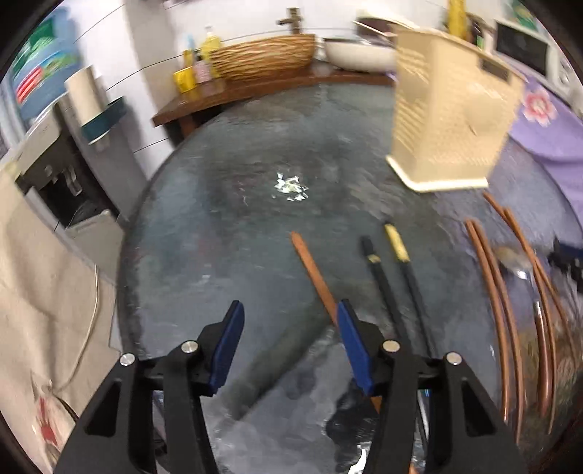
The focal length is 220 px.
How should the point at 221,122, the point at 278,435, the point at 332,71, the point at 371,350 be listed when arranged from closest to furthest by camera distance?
the point at 371,350
the point at 278,435
the point at 221,122
the point at 332,71

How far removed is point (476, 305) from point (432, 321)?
1.78 inches

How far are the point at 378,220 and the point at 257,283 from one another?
0.372 ft

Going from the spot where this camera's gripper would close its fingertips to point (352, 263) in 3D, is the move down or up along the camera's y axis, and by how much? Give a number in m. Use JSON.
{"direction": "up", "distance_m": 0.022}

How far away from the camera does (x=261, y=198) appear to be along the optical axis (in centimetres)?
21.5

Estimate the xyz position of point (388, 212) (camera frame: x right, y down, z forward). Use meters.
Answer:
(0.088, -0.031, 0.186)

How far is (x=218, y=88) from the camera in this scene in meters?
0.59

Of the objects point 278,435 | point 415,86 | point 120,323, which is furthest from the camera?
point 120,323

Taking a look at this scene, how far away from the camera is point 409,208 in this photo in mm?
186

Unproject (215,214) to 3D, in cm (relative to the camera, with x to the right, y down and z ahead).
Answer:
(-7.5, -3.2, 21.1)

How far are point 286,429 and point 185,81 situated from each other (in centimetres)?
105.9

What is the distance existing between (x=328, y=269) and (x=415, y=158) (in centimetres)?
13.5

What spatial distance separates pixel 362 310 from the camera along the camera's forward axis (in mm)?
140

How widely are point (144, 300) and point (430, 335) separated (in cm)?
22.8

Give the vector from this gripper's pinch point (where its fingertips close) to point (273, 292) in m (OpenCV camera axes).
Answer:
(-0.012, -0.002, 0.026)

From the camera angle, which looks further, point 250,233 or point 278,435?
point 250,233

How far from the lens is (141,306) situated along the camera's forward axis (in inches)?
6.26

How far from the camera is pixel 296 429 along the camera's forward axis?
3.92 inches

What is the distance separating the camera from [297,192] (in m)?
0.21

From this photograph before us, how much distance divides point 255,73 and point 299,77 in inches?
5.56

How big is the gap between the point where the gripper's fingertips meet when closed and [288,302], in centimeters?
2.0

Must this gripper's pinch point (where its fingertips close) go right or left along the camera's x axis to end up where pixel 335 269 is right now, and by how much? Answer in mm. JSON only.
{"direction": "right", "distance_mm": 32}

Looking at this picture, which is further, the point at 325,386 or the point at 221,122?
the point at 221,122

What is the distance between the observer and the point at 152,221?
0.22m

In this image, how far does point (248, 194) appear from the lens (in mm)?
222

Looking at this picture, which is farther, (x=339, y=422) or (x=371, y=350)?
(x=339, y=422)

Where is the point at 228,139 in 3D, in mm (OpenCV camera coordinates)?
(-98, -168, 311)
